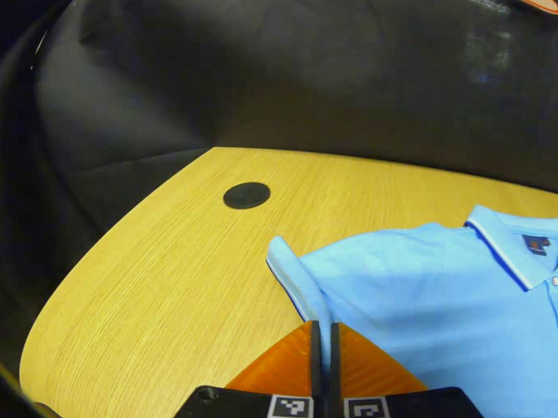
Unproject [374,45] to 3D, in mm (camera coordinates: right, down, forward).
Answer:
(95, -214, 225)

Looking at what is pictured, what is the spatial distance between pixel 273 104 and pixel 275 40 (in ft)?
0.332

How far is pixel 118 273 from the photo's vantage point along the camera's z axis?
202 mm

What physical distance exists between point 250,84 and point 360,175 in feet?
0.658

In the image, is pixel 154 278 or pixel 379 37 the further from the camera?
pixel 379 37

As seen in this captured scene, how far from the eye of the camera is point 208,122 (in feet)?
1.229

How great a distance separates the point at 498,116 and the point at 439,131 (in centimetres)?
8.7

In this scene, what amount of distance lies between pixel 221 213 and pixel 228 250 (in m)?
0.062

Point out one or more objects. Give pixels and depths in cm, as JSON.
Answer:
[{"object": "shirt", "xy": [477, 315], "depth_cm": 12.5}]

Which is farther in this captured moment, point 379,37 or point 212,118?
point 212,118

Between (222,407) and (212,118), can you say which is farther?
(212,118)

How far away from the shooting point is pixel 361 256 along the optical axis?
18.6 cm

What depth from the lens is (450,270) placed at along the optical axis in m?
0.163

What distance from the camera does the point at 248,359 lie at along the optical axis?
13.1cm

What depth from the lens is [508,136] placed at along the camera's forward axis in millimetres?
226

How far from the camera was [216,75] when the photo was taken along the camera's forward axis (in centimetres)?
31.2

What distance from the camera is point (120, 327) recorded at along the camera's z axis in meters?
0.153

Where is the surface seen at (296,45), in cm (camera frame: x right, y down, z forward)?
(0.8, -22.4, 25.4)
